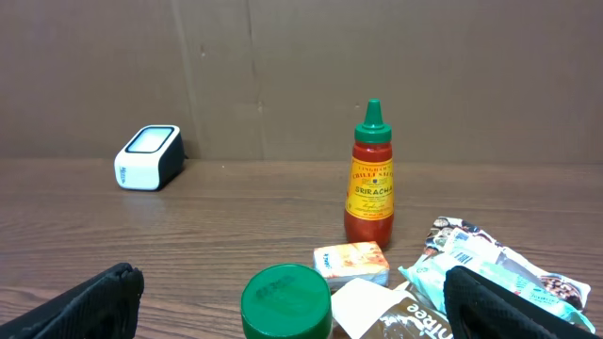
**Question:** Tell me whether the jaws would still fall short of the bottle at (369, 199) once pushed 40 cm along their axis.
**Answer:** No

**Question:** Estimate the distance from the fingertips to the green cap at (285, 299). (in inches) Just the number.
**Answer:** 5.3

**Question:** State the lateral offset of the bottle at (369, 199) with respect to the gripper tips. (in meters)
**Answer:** right by 0.081

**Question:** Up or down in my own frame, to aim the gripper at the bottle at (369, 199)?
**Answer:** down

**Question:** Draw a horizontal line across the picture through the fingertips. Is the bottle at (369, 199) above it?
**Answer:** Yes

